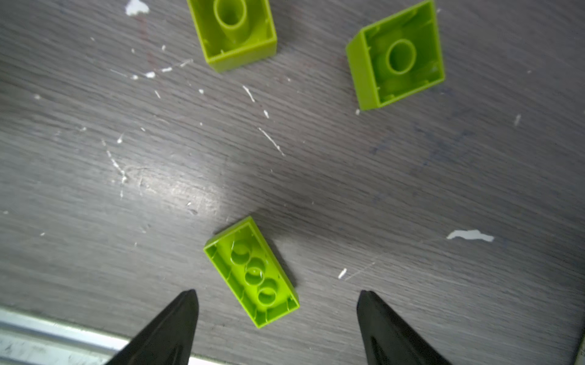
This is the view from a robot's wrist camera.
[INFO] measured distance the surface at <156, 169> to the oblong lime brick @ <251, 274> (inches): 3.2
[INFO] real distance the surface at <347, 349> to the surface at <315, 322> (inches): 1.4
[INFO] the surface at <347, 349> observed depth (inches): 6.3
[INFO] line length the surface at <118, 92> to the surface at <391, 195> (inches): 6.5
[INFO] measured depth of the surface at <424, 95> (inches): 4.5
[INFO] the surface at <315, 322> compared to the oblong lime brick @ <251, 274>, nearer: oblong lime brick @ <251, 274>
